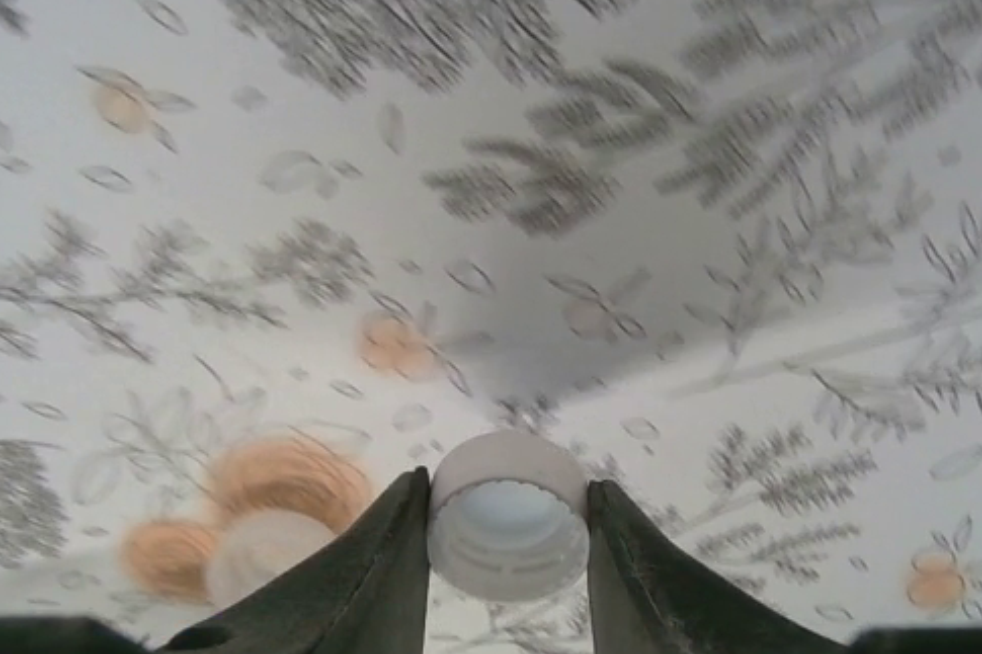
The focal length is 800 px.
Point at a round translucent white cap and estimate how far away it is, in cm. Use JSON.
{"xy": [507, 509], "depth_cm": 13.4}
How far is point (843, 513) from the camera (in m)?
0.181
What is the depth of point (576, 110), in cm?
13.7
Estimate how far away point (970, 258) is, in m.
0.146
